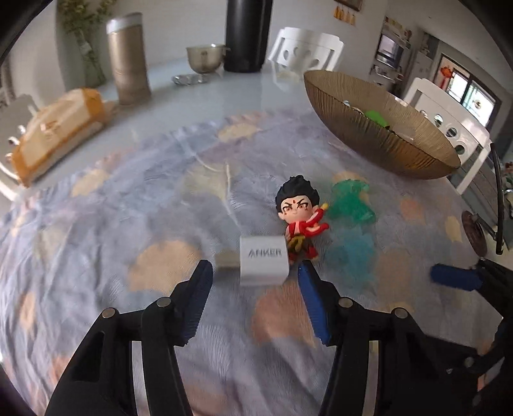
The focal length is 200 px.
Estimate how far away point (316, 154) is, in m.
0.214
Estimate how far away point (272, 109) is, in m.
0.277
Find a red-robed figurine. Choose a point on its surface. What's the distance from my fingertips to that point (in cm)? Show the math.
Where the fingertips would meet: at (253, 265), depth ~ 13.1 cm
Red-robed figurine: at (298, 208), depth ~ 13.3 cm
Forward = object depth - fingertip depth = 13.3 - 13.1 = 0.2 cm
Right of the fingertips ~ 3.1 cm
Down from the fingertips ~ -3.8 cm
Straight-line distance = sqrt(forward**2 + right**2 + down**2) = sqrt(0.2**2 + 3.1**2 + (-3.8)**2) = 4.9 cm
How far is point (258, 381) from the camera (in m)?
0.086
